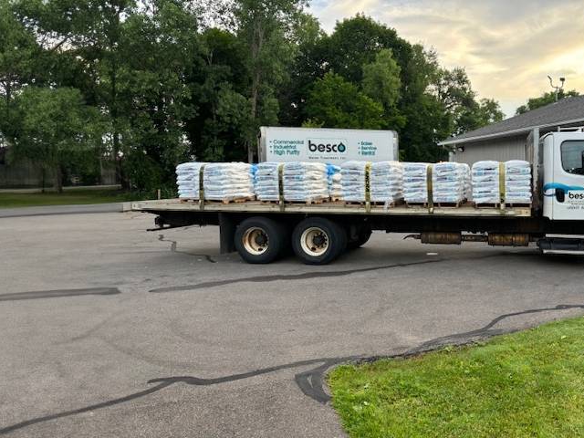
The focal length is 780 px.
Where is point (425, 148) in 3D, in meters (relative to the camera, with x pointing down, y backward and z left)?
(-5.17, -56.33, -9.91)

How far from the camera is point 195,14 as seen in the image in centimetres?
4316

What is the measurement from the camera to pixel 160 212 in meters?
13.4

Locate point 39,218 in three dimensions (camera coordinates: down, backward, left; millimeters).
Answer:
(-16, -29212, 8635)

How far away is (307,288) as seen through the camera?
32.4 feet

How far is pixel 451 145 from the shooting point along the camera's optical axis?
2872 cm

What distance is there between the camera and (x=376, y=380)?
17.4 feet

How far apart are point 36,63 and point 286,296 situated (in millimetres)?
35791

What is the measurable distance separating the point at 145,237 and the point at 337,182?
735 centimetres

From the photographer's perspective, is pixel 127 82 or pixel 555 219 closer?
pixel 555 219

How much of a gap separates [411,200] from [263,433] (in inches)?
296

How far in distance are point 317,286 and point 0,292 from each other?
3.92 metres

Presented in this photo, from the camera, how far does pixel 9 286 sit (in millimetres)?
10965

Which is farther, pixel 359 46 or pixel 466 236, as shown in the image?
pixel 359 46

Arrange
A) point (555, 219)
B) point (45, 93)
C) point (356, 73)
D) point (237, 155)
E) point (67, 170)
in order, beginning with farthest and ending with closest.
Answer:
1. point (67, 170)
2. point (356, 73)
3. point (237, 155)
4. point (45, 93)
5. point (555, 219)

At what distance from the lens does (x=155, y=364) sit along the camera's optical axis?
625 cm

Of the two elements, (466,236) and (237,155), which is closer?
(466,236)

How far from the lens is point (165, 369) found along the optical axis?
608 cm

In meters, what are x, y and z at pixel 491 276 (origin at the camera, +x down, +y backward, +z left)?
(0.78, -10.36, -2.73)

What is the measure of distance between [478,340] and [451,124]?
181ft

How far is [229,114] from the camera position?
42.1m

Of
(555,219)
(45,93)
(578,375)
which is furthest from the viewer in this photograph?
(45,93)

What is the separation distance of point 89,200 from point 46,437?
40303 millimetres
